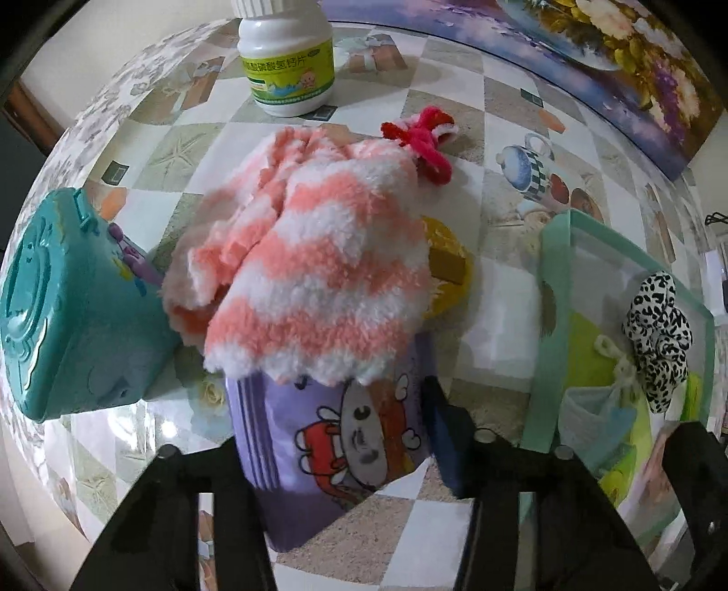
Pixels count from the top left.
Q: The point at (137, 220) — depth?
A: around 13.8 cm
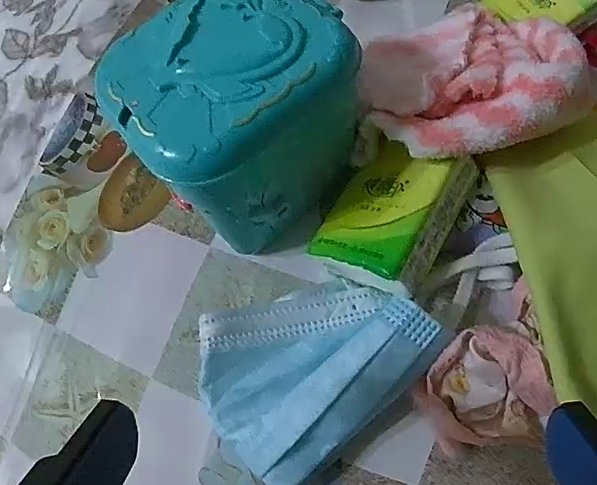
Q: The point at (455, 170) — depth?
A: around 17.7 cm
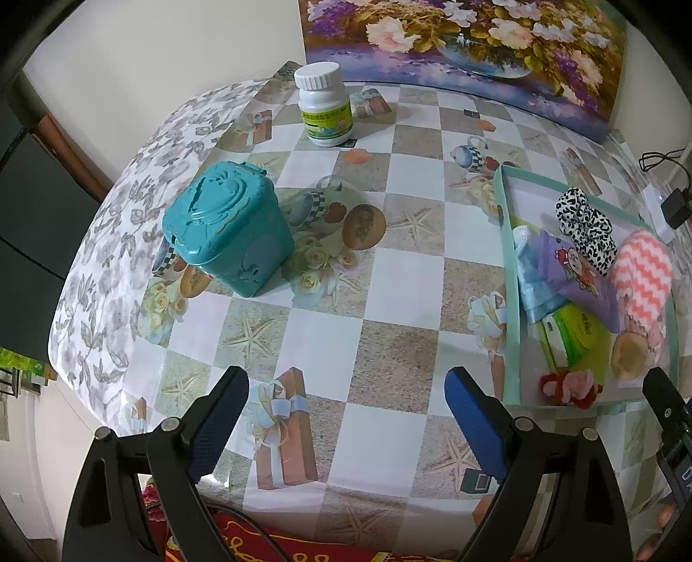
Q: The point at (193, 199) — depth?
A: around 16.2 cm
